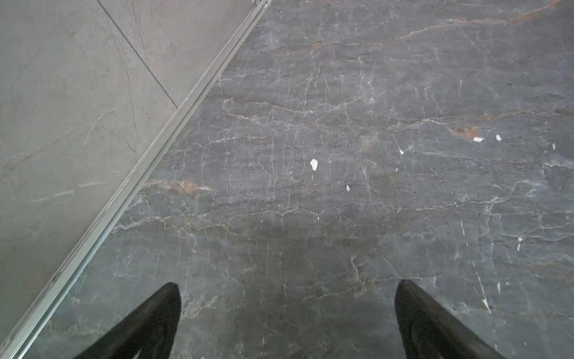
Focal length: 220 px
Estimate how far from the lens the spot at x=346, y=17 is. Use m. 0.277
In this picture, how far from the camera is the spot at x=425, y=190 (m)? 0.160
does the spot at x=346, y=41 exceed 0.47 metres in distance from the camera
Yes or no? no
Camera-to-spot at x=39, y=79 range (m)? 0.189
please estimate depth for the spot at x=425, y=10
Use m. 0.255
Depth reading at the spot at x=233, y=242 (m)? 0.168
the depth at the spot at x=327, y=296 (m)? 0.141
